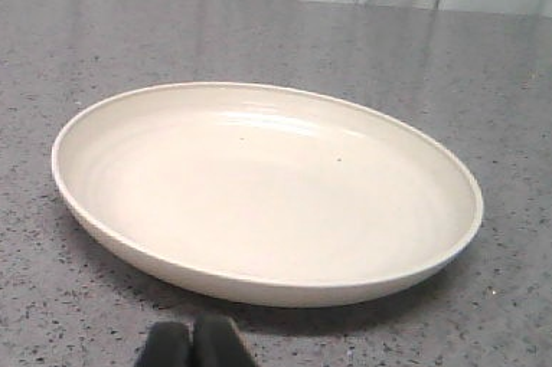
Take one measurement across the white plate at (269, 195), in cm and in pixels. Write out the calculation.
Real size ≈ 18.2 cm
Endpoints: (51, 164), (479, 225)
Size in pixels = √((479 - 51)² + (225 - 164)²) = 432 px
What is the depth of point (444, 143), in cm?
43.9
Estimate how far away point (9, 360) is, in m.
0.246
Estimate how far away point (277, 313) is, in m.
0.278
